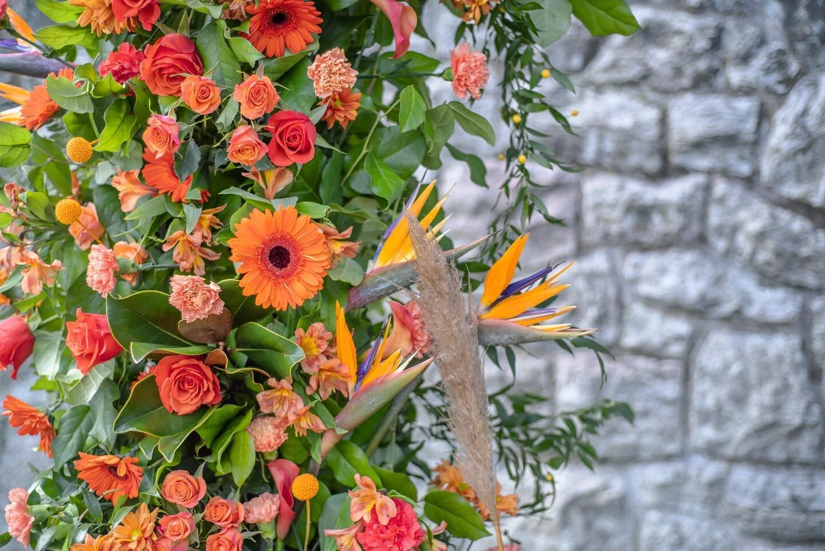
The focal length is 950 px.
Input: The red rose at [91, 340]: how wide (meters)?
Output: Probably around 0.056 m.
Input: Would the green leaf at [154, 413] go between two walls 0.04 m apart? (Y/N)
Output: N.
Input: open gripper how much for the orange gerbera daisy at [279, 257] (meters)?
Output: It measures about 0.098 m.
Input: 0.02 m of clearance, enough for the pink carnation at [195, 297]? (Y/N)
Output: N.
